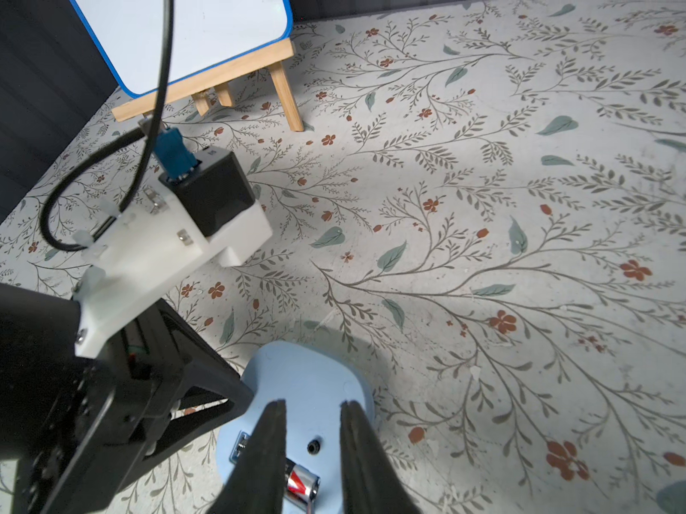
[request] how far away is the surface at (599, 391) from the surface at (3, 74)
[reply] I'd say 83.3cm.
[request] What is the direct line distance between the surface at (70, 279) and the surface at (455, 367)?
[reply] Straight line: 43.2cm.
[request] distance camera the surface at (172, 122)
[reply] About 43.2cm from the camera.
[request] How far do you reckon the surface at (172, 122) is from the surface at (597, 189)?
[reply] About 52.9cm, straight-line.
[request] In terms of distance to the camera, which is greater: the surface at (70, 279) or the surface at (597, 189)?
[reply] My answer is the surface at (70, 279).
